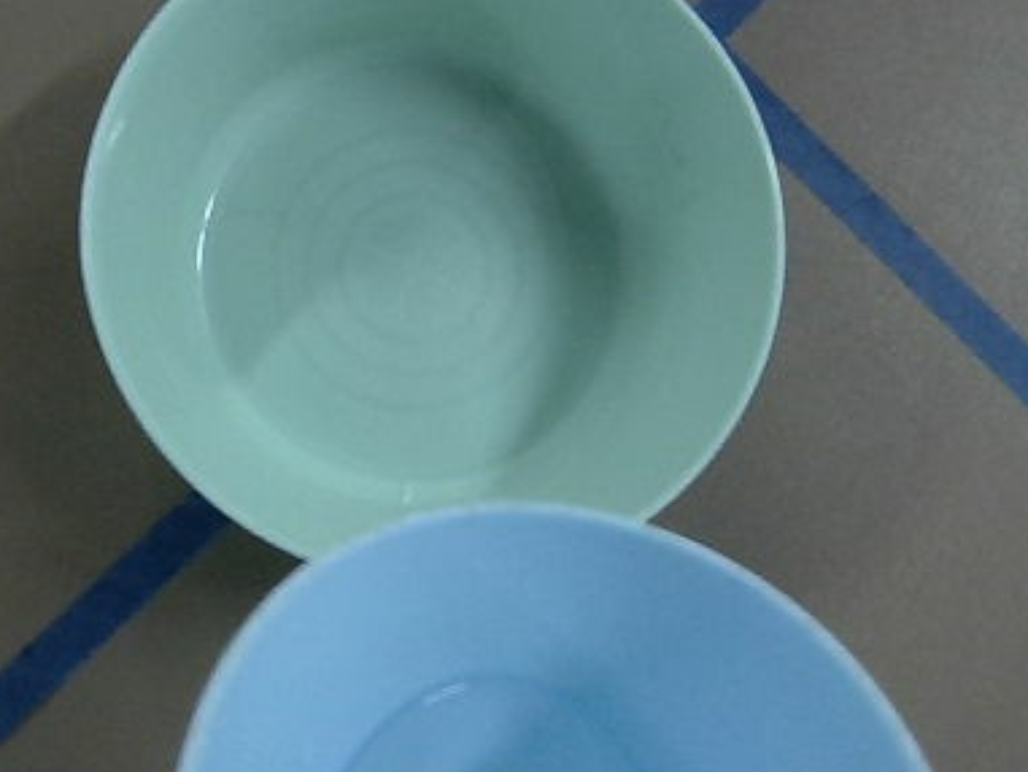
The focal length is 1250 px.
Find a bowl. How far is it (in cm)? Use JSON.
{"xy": [433, 206], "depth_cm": 25.1}
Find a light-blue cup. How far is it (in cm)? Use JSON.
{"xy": [492, 673], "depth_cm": 16.1}
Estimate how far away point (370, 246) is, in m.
0.25
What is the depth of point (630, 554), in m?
0.15
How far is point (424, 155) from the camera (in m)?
0.25
